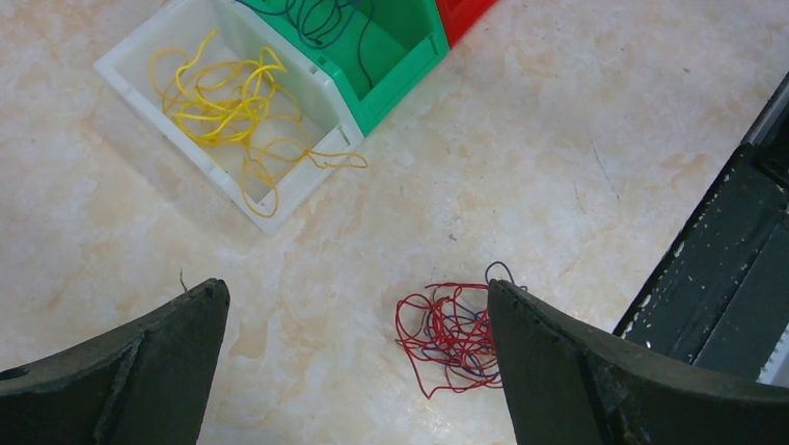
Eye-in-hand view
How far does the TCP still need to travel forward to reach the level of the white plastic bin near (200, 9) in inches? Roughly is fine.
Approx. 12 inches

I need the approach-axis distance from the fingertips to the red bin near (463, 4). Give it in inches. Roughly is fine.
Approx. 13 inches

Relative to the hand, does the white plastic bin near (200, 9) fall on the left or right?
Left

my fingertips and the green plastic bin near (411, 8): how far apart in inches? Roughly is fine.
Approx. 13 inches

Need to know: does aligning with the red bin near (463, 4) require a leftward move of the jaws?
No

